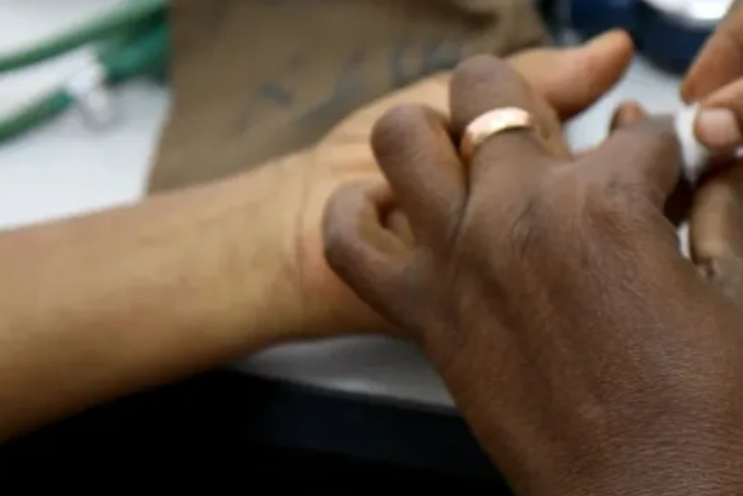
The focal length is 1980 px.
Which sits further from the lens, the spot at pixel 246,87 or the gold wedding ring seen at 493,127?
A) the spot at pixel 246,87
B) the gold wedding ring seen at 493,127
A

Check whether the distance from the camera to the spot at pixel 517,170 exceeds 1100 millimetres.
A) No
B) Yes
A

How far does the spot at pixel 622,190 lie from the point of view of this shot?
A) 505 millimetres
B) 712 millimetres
A

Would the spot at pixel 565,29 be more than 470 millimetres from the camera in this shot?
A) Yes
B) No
A

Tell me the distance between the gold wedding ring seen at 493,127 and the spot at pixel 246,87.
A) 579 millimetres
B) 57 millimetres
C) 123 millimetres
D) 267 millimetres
C

